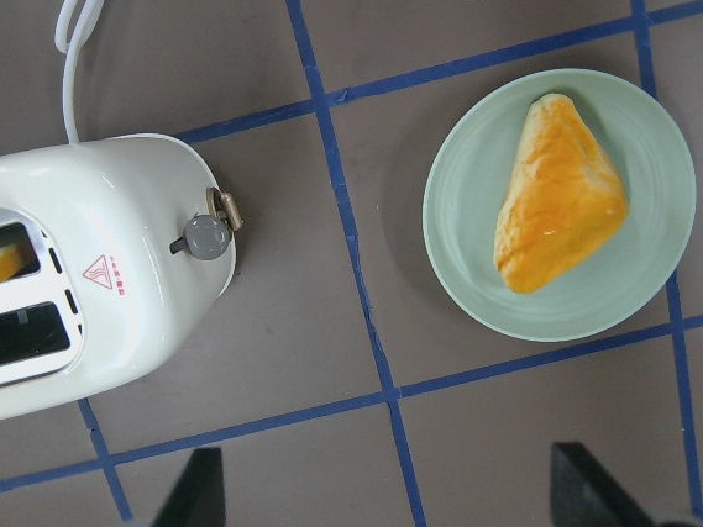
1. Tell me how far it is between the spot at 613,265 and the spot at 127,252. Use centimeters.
Around 35.4 cm.
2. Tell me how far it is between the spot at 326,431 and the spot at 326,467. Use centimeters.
Around 3.3 cm.
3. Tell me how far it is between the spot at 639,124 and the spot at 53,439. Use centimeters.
Around 52.3 cm.
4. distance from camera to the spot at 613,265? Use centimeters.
I'd say 44.7 cm.
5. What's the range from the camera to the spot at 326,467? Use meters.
Roughly 0.489 m from the viewpoint.
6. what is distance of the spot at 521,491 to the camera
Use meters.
Around 0.500 m.
